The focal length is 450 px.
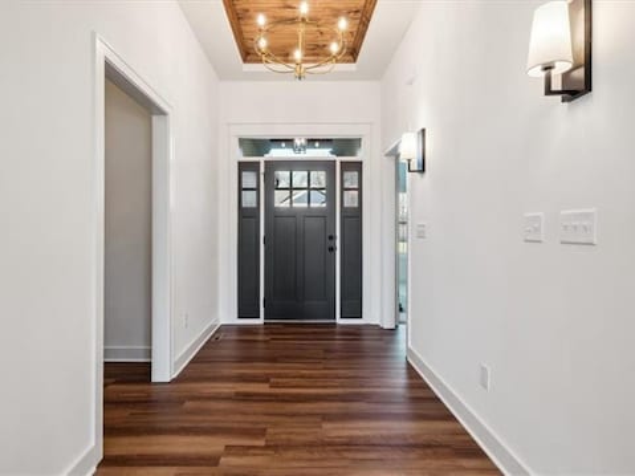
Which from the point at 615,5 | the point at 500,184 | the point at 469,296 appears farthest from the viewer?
the point at 469,296

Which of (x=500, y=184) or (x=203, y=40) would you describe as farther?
(x=203, y=40)

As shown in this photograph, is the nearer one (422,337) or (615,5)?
(615,5)

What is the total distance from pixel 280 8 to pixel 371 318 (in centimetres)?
343

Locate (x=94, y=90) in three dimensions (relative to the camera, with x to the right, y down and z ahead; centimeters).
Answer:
(-101, -67, 204)

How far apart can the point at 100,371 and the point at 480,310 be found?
192cm

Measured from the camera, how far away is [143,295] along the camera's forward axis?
12.5 ft

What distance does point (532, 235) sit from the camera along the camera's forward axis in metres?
1.81

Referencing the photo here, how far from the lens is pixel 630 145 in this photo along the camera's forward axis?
1.27m

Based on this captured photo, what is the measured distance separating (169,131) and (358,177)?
8.72 feet

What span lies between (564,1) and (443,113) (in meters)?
1.48

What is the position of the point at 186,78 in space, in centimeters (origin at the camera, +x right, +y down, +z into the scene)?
(-110, -133, 378)

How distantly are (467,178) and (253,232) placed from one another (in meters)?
3.28

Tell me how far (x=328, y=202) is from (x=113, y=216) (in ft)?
8.16

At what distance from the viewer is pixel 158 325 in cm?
328

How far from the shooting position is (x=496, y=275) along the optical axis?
2.18m

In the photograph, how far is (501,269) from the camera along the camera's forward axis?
2118 millimetres

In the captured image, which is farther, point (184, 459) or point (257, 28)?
point (257, 28)

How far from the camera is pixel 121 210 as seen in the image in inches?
150

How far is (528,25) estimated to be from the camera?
72.1 inches

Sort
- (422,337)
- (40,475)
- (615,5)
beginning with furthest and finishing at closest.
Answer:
(422,337) > (40,475) > (615,5)

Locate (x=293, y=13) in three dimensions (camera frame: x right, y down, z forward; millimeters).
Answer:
(-200, -1881, 3783)

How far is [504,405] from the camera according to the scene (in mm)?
2075
